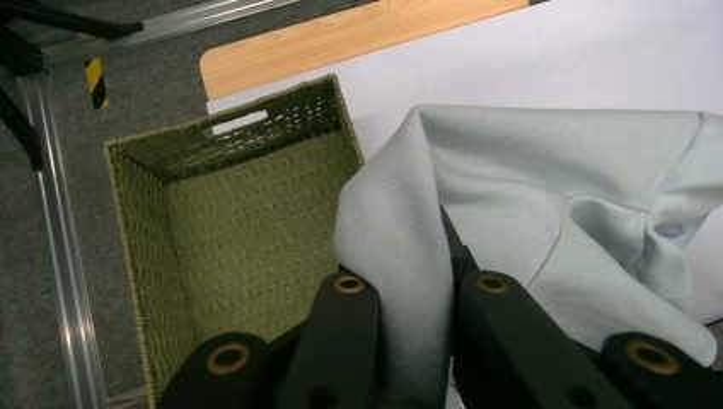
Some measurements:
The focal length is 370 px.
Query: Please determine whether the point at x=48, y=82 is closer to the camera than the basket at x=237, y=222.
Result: Nope.
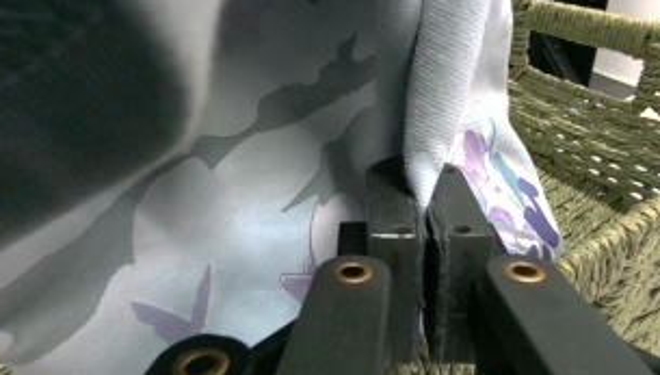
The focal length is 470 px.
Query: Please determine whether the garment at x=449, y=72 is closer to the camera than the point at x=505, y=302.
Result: Nope.
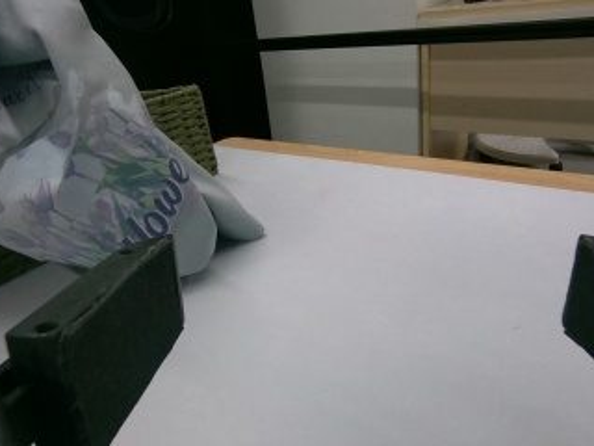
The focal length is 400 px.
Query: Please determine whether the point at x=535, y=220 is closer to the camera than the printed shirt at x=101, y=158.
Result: Nope.
